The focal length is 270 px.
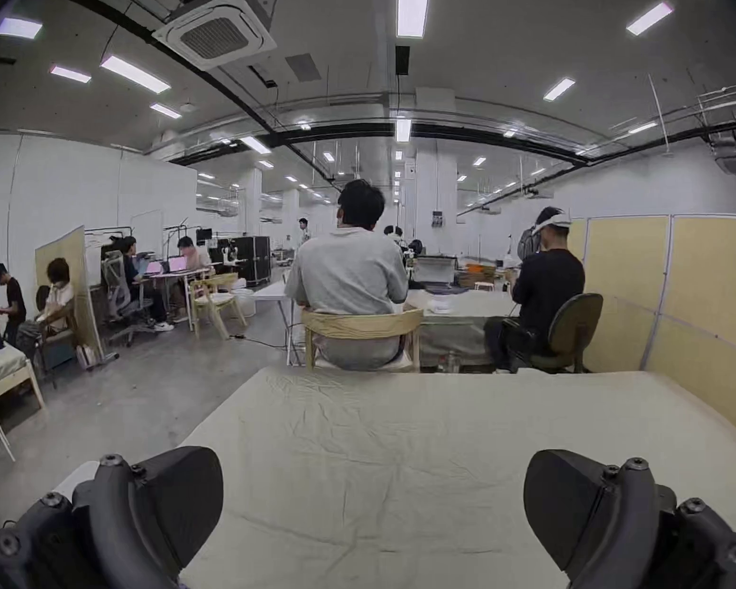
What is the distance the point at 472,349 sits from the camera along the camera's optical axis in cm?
188.9

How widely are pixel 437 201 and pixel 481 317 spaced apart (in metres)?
4.982

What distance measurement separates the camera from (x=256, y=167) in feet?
23.900

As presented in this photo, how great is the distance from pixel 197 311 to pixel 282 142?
188.85 inches

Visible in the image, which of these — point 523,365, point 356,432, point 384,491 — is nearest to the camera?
point 384,491

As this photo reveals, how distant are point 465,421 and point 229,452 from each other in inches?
25.97

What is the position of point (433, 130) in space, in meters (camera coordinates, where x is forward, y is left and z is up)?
(5.213, -1.415, 3.681)

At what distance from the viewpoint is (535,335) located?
51.88 inches

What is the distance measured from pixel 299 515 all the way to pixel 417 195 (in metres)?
6.553

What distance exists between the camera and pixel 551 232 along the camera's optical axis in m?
1.350

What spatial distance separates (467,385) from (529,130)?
7675mm

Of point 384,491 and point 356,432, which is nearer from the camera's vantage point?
point 384,491

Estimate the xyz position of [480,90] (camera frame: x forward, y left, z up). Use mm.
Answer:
(5262, -2787, 5297)

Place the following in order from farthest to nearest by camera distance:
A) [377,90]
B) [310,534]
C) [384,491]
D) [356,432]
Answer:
[377,90], [356,432], [384,491], [310,534]

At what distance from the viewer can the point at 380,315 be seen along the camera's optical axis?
102.0 cm

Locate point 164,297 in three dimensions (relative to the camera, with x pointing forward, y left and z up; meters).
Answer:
(3.035, 2.782, 0.015)

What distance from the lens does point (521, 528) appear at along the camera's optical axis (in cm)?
32.3

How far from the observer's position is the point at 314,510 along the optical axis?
1.342 ft

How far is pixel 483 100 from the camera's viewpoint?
18.646 feet

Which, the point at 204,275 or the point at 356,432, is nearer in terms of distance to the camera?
the point at 356,432

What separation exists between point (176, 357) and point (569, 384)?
298.9 centimetres

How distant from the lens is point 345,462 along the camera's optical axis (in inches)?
21.82
